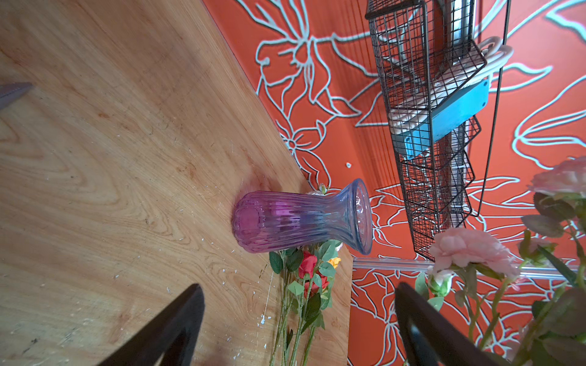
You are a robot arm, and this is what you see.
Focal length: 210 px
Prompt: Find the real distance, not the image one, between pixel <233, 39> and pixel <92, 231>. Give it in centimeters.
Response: Approximately 39.3 cm.

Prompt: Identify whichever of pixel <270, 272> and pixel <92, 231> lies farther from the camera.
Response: Pixel <270, 272>.

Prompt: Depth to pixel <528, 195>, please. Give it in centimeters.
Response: Approximately 52.2 cm.

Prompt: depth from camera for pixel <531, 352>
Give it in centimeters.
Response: Approximately 16.5 cm.

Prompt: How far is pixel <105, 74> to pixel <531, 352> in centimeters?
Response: Approximately 47.8 cm.

